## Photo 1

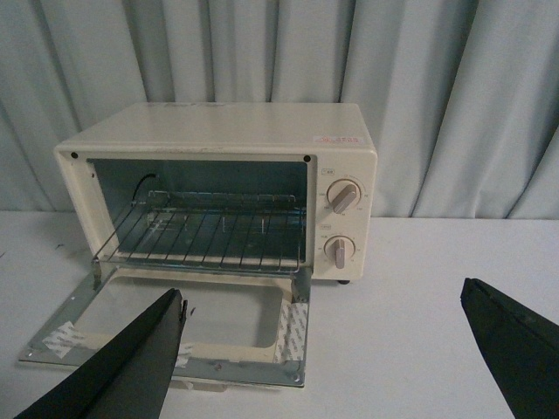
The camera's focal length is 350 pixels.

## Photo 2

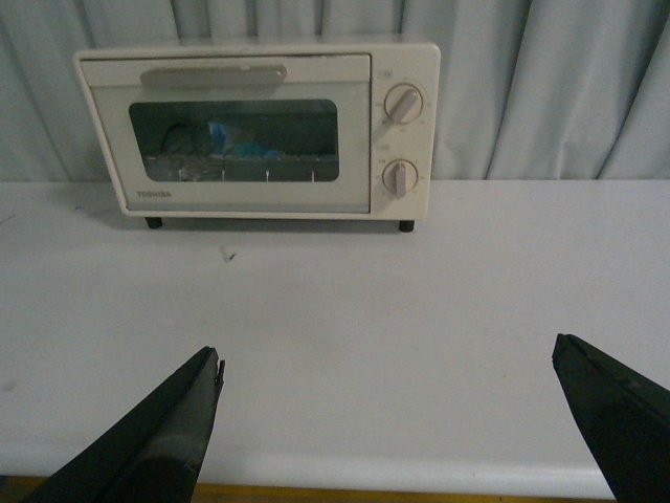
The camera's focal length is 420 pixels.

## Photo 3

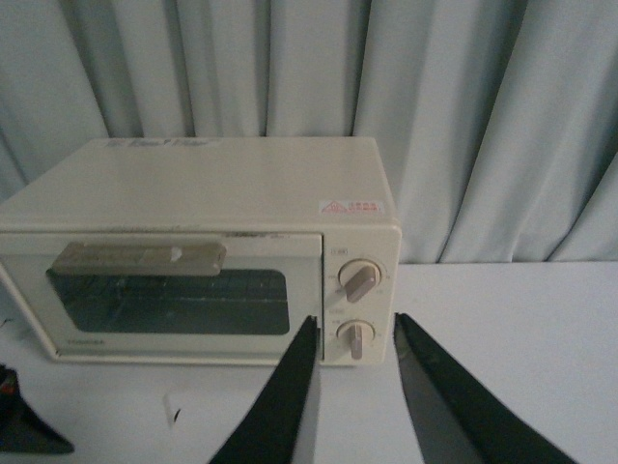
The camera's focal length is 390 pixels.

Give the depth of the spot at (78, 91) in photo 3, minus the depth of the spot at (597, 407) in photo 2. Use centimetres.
34.7 cm

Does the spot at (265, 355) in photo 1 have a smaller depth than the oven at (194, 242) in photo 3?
no

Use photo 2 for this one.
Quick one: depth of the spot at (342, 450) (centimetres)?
31.3 cm

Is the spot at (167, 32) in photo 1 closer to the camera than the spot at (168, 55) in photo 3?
no

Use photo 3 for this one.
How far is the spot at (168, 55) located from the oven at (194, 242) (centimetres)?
23.0 cm

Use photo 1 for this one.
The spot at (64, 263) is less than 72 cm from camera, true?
yes

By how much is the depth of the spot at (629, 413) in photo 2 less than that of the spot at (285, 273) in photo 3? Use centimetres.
25.7 cm

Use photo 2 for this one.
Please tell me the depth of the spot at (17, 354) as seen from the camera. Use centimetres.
39.9 cm

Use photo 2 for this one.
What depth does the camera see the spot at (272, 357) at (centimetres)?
38.5 cm

